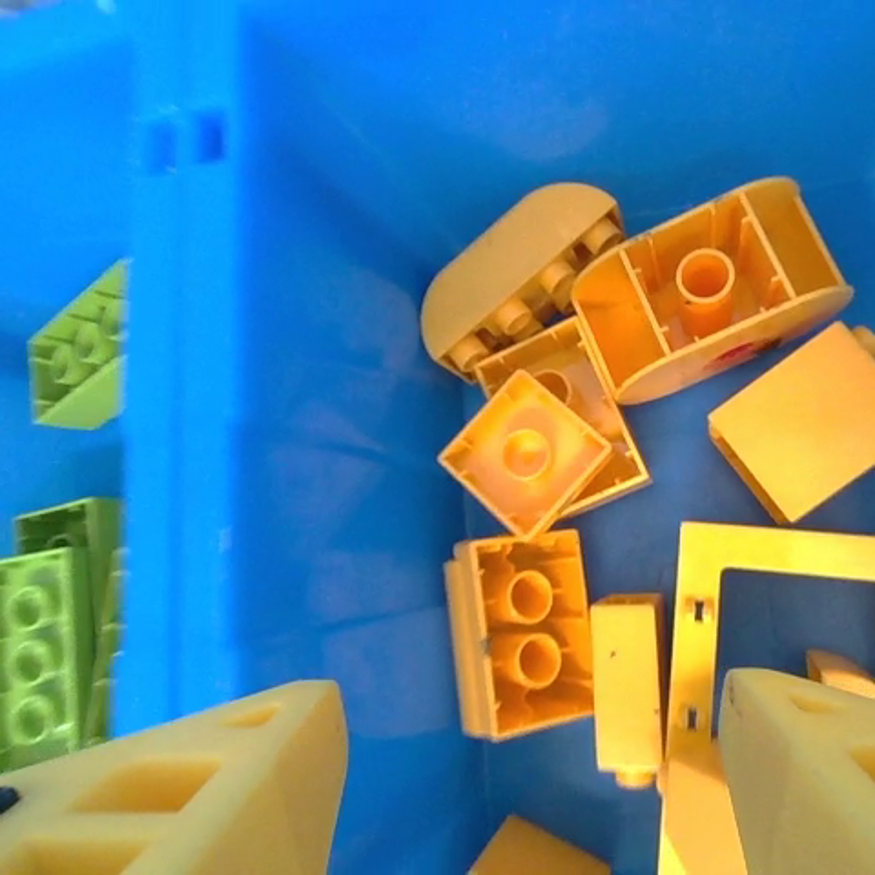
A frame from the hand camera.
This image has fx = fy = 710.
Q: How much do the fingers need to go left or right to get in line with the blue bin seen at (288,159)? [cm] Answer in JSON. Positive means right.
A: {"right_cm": -4.7}
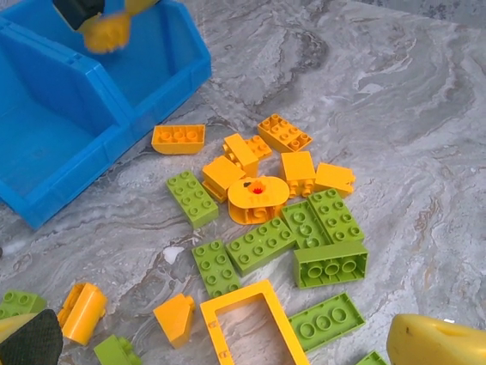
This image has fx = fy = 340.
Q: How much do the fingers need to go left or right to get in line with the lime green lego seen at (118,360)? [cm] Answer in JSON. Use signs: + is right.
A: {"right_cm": -7.9}
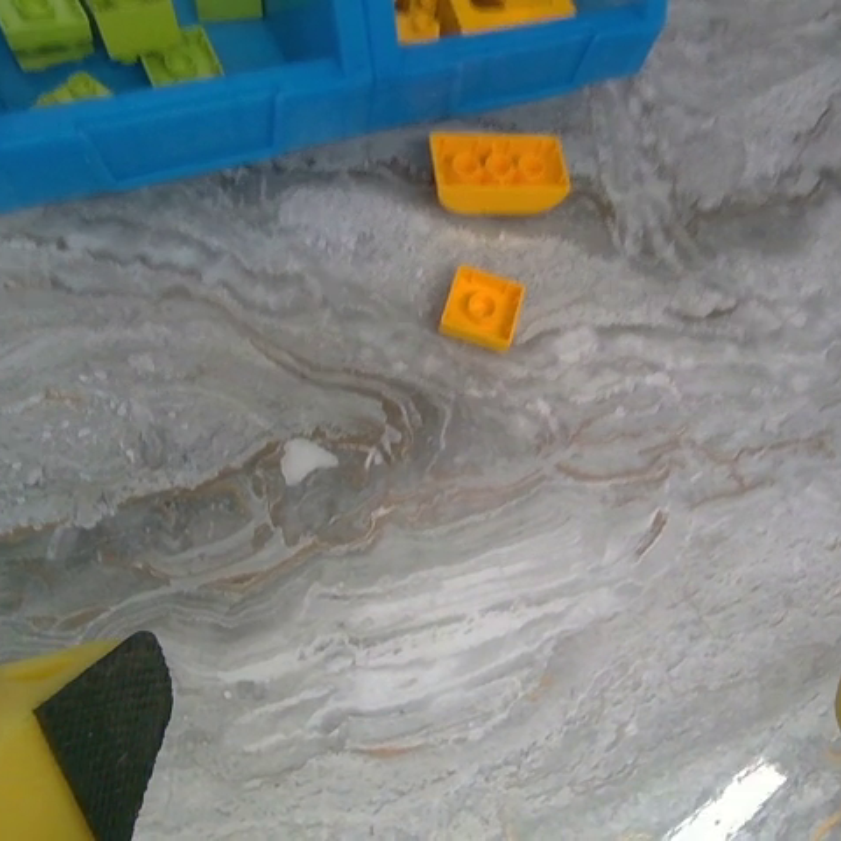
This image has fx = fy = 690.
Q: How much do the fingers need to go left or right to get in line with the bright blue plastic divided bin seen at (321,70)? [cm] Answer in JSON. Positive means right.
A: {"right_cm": -7.1}
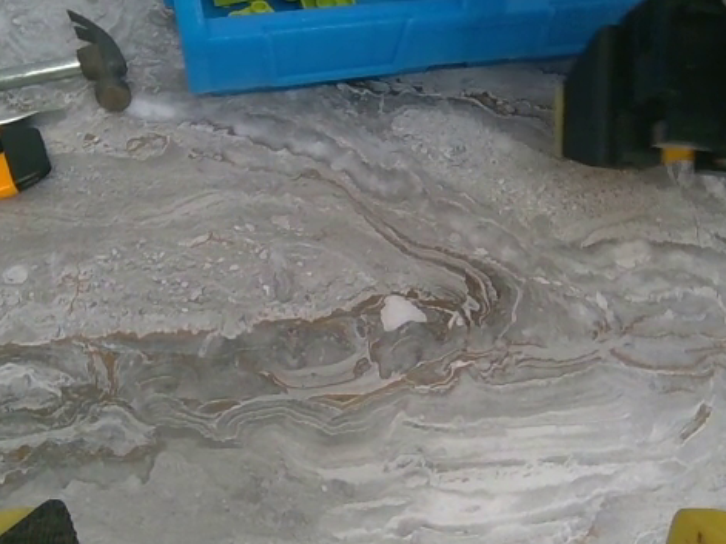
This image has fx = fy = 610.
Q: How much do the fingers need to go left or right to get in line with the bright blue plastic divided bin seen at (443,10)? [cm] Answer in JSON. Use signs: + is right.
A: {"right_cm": 3.9}
